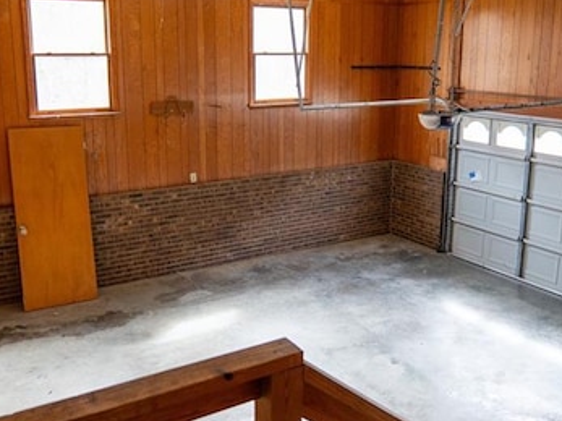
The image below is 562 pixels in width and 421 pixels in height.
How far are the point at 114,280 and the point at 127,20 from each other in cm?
289

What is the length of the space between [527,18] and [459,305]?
326 cm

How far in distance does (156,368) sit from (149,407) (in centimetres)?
429

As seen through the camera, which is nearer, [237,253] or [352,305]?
[352,305]

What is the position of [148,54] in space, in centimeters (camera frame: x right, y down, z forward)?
(-145, -171, 652)

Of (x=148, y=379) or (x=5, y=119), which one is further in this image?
(x=5, y=119)

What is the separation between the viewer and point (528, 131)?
263 inches

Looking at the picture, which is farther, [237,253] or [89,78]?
[237,253]

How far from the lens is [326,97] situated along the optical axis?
7.92 m

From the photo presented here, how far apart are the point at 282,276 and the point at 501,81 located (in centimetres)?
346

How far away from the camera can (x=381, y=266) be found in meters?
7.55

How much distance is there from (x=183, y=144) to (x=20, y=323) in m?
2.54

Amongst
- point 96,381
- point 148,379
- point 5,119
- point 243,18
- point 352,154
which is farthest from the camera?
point 352,154

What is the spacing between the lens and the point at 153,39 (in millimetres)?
6515

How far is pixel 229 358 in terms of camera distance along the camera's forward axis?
1131 mm

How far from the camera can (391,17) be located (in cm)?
821

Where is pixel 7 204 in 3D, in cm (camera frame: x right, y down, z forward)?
(-279, -6, 618)

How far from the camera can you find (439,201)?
26.1ft

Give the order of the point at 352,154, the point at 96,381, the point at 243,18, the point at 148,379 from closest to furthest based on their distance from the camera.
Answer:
the point at 148,379 < the point at 96,381 < the point at 243,18 < the point at 352,154

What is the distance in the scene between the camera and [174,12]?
21.6ft

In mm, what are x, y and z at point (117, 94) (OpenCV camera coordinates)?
(-1759, -1250, 6437)

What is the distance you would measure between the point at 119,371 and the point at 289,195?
3554 mm

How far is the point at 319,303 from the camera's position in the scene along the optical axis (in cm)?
645
